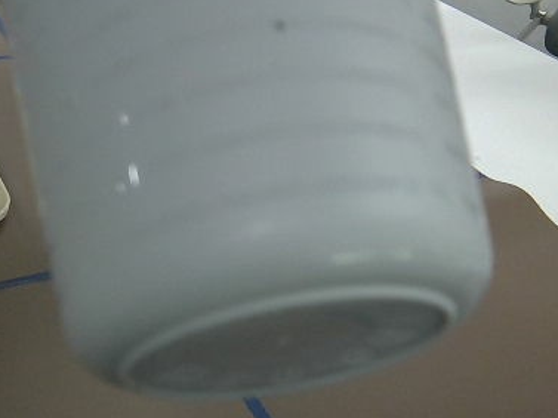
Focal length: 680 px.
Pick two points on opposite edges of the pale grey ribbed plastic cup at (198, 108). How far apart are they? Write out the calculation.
True size ≈ 7.2 cm
Endpoints: (27, 143), (448, 59)
Apparent size = √((448 - 27)² + (143 - 59)²) = 429 px
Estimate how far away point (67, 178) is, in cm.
10.6
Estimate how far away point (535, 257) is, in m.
0.63
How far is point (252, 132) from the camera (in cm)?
9.2
